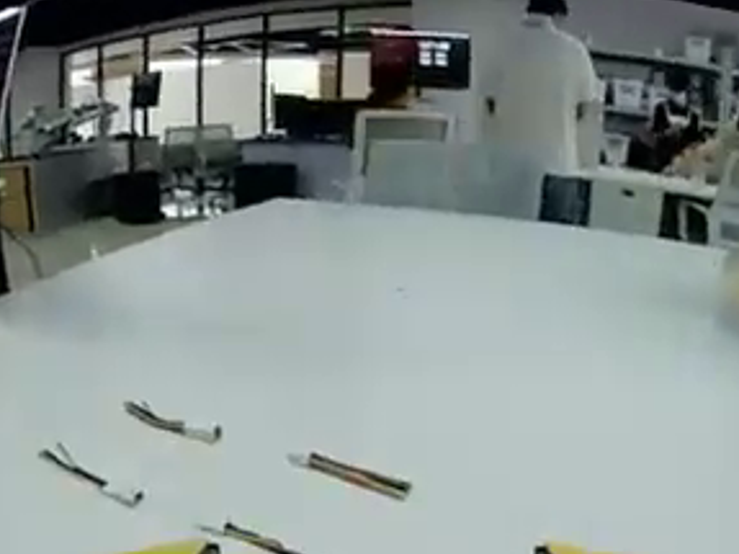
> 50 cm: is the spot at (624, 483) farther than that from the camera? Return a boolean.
False
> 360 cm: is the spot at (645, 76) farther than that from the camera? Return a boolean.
True
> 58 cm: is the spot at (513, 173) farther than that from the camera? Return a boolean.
True
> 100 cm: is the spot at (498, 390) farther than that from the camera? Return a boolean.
False
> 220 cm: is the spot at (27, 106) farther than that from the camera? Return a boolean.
True
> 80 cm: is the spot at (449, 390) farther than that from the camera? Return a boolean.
False
